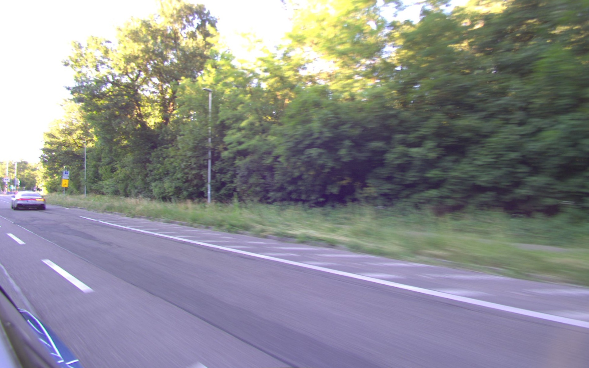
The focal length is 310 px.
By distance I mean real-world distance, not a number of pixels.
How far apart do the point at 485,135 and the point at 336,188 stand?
21.0ft

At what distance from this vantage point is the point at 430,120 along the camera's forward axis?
42.9 ft

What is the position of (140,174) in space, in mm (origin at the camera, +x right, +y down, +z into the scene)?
(-15229, -821, 31202)

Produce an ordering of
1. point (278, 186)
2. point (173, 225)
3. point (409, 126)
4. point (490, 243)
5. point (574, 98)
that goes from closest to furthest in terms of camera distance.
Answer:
point (490, 243) → point (574, 98) → point (409, 126) → point (173, 225) → point (278, 186)

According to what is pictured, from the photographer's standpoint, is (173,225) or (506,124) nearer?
(506,124)

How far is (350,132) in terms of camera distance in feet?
43.3

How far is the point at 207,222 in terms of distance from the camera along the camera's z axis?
1383 cm

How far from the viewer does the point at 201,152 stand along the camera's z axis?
22.9 m

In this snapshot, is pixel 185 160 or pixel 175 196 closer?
pixel 185 160

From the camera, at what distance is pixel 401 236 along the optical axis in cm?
850

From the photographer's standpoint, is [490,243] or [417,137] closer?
[490,243]

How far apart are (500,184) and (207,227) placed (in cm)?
1152

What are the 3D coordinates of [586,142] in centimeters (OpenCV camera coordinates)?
(896, -120, 924)

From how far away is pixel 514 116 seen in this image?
11.2m

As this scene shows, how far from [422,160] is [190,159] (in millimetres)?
18441

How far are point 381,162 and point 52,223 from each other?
15.5m

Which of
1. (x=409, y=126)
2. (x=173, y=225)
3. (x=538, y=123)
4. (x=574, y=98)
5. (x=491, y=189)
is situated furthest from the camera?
(x=173, y=225)

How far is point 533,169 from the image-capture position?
1034 cm

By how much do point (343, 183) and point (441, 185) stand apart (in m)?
4.57

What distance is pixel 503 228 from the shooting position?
33.0ft

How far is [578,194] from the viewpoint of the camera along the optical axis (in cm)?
963

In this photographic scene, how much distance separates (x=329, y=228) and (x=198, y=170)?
52.7ft

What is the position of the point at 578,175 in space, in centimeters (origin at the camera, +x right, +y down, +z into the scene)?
(915, -23, 970)
